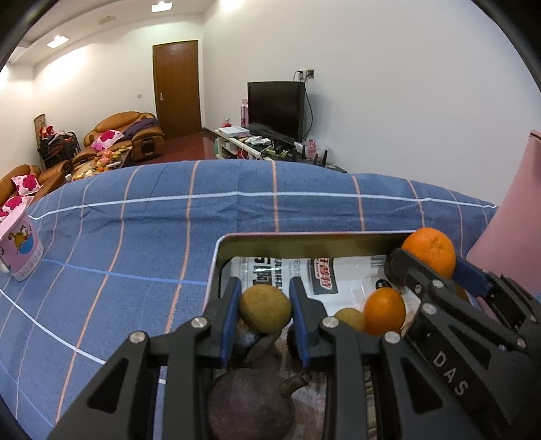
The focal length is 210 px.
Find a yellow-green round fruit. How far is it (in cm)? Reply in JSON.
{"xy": [265, 308], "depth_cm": 9.6}
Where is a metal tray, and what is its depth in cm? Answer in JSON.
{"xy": [216, 257], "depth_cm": 13.9}
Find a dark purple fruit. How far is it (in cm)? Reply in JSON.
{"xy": [250, 404], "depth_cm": 6.6}
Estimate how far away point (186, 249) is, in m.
0.195
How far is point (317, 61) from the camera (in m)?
1.052
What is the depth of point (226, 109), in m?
2.621
